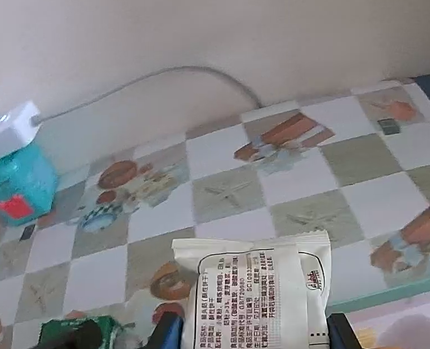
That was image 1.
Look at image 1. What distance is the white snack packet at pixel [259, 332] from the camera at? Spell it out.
ten centimetres
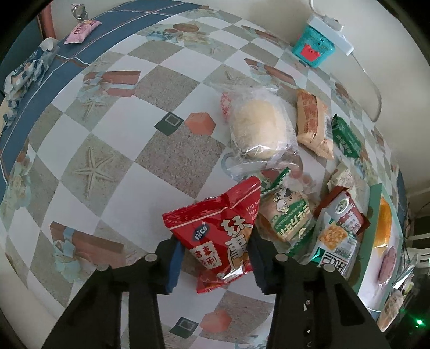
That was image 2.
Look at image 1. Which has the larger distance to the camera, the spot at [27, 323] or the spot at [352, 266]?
the spot at [27, 323]
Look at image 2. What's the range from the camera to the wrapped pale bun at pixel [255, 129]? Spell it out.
thirteen centimetres
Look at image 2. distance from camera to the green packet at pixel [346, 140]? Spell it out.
nineteen centimetres
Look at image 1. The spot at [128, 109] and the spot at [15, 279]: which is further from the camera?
the spot at [128, 109]
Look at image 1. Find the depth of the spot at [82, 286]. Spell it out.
twenty-nine centimetres
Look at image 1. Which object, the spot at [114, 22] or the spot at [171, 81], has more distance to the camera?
the spot at [171, 81]
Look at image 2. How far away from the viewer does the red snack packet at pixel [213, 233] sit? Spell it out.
ten centimetres
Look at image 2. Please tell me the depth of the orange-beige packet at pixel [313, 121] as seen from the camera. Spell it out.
seventeen centimetres
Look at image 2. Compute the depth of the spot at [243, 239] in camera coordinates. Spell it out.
ten centimetres
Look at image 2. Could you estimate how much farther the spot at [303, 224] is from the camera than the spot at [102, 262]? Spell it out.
three centimetres
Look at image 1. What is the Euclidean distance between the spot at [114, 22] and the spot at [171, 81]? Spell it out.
ten centimetres
